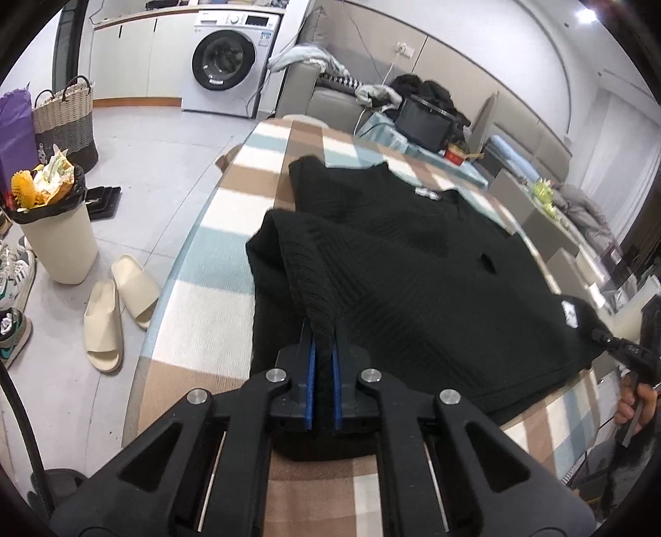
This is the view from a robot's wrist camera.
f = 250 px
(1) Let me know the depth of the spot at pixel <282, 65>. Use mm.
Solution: 1308 mm
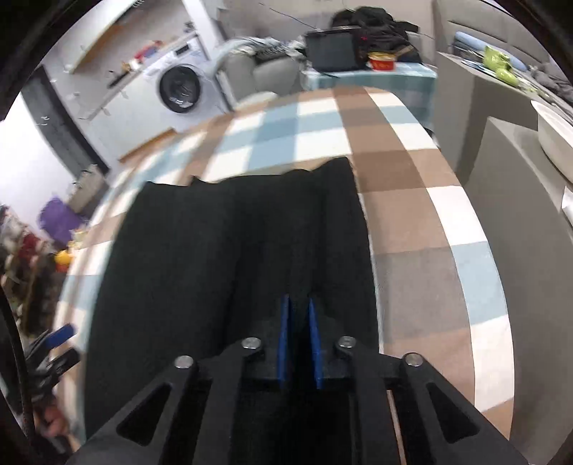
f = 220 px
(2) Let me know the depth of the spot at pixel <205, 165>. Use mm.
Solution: 289 mm
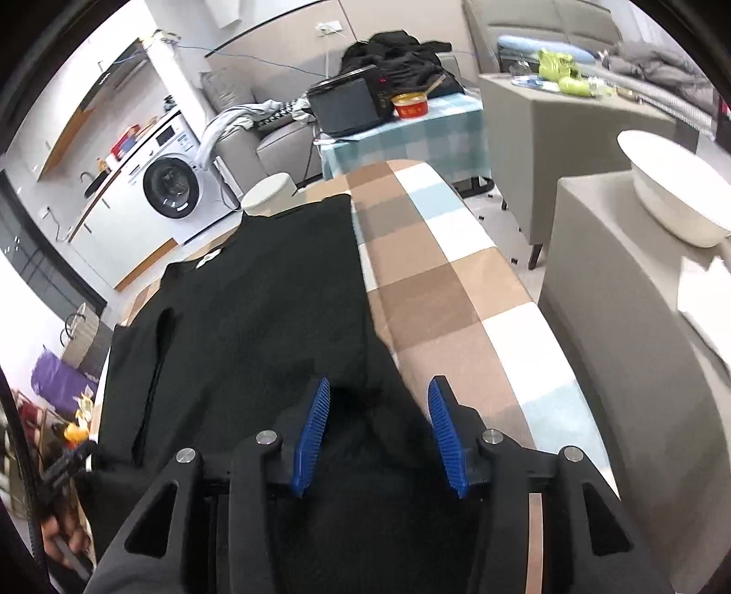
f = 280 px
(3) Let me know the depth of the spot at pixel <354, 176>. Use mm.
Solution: 421 mm
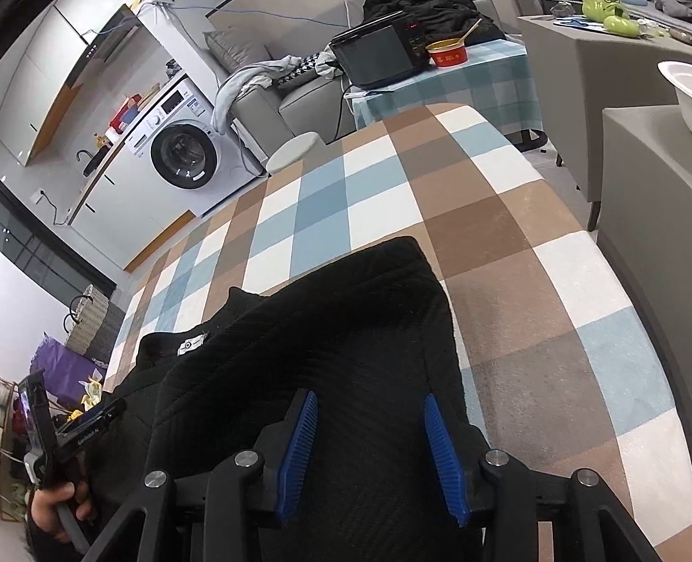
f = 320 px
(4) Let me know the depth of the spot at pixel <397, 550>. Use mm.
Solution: 97 mm
